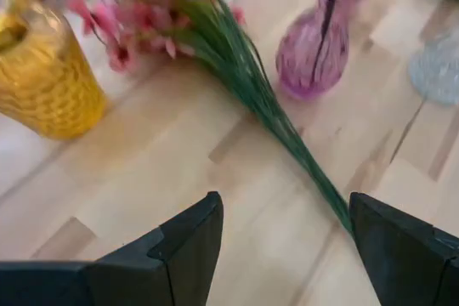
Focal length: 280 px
**How far do the arm's fingertips sit from the green stems at pixel (280, 127)? Use centimetres. Answer in a sentence.**
The green stems at pixel (280, 127) is 12.6cm away.

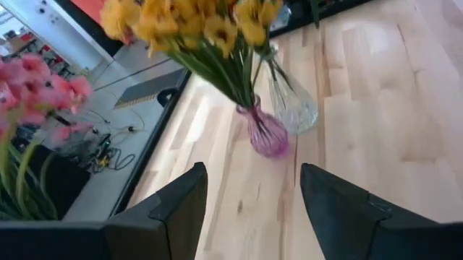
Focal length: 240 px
**How far do the arm's fingertips sit from the purple vase? Use centimetres. Answer in a sentence.**
The purple vase is 24.3cm away.

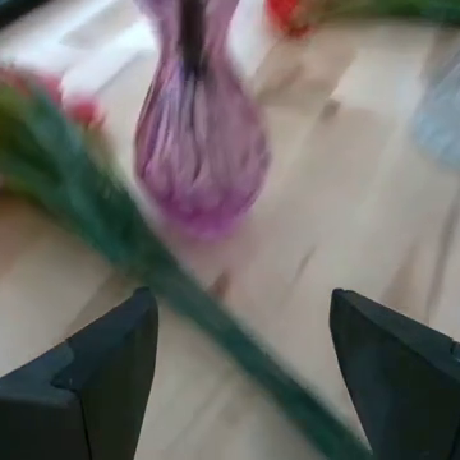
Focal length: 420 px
**How far do the arm's fingertips sit from the purple vase? Use centimetres. Answer in a sentence.**
The purple vase is 7.8cm away.

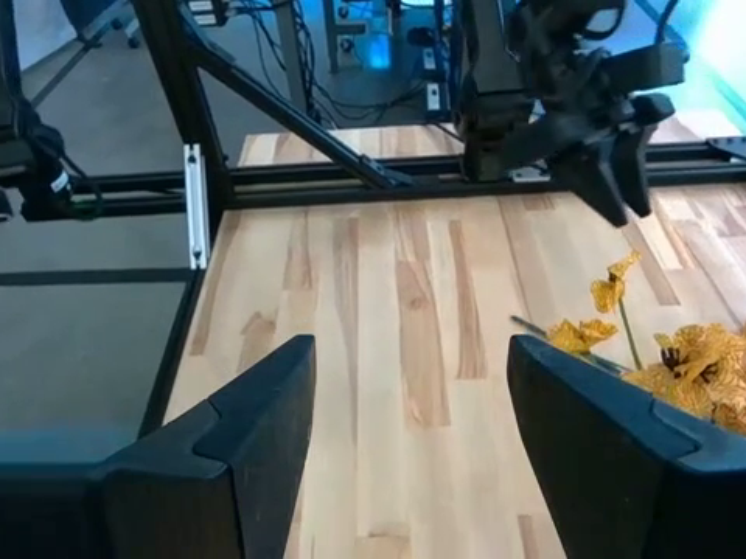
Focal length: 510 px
**How far do the arm's fingertips sit from the yellow flowers at pixel (731, 365)? Use centimetres. Answer in a sentence.**
The yellow flowers at pixel (731, 365) is 13.3cm away.

